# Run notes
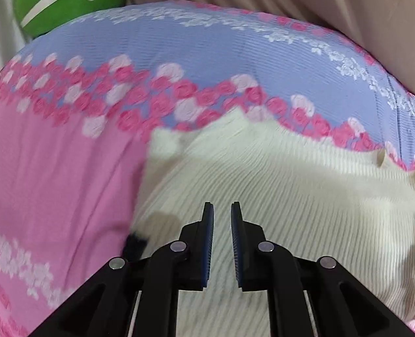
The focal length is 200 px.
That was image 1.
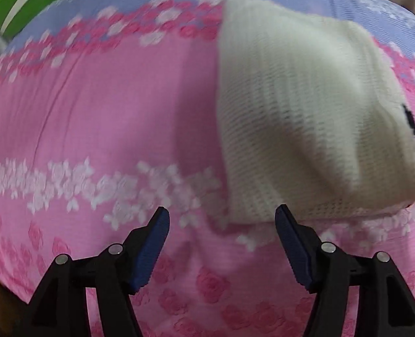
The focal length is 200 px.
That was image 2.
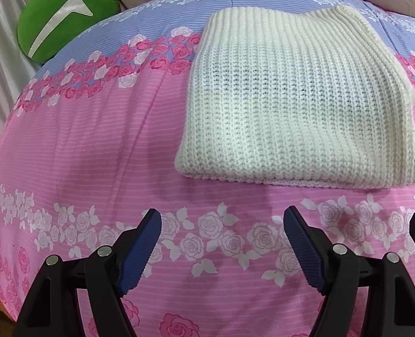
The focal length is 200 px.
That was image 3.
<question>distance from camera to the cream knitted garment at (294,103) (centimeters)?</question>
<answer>14.4 cm</answer>
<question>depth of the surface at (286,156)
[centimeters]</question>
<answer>13.2 cm</answer>
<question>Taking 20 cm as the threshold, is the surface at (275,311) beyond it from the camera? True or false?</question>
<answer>false</answer>
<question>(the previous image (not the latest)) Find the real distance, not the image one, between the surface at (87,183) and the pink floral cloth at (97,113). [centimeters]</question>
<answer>8.6 cm</answer>
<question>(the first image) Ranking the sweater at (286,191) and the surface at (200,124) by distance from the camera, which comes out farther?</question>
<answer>the surface at (200,124)</answer>
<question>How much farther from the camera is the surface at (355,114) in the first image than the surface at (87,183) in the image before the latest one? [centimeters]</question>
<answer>5.6 cm</answer>
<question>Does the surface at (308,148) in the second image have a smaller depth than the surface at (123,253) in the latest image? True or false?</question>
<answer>false</answer>
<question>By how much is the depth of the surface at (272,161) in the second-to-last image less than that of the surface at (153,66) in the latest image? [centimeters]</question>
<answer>9.8 cm</answer>
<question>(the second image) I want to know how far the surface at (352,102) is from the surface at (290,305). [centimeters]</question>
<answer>20.8 cm</answer>
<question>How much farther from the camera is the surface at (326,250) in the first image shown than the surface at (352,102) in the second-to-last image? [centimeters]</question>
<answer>2.5 cm</answer>
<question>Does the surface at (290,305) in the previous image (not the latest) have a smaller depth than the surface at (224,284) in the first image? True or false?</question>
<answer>false</answer>
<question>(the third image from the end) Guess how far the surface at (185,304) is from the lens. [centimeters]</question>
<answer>13.0 cm</answer>
